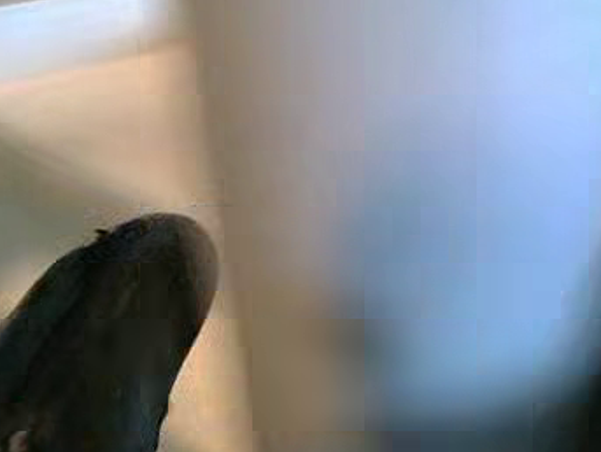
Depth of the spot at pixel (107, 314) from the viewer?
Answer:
73 mm.
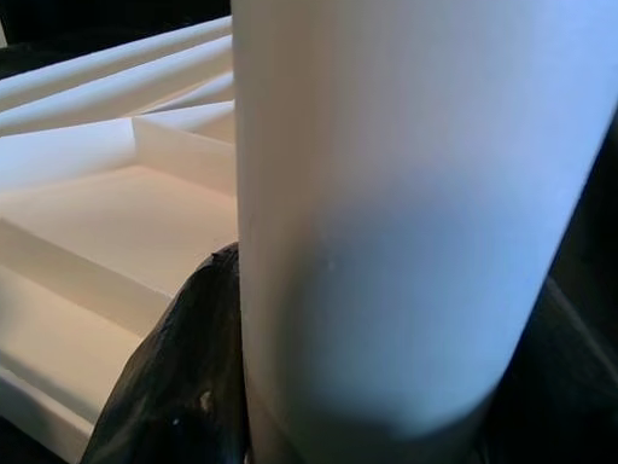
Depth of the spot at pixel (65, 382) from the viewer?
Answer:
154 mm.
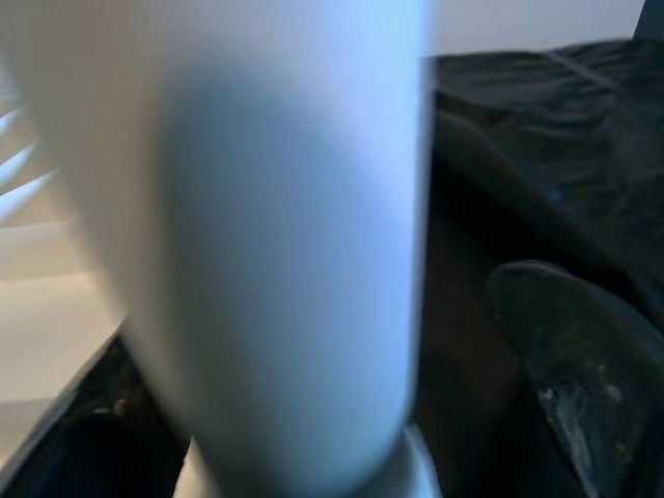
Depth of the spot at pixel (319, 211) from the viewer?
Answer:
69 mm.
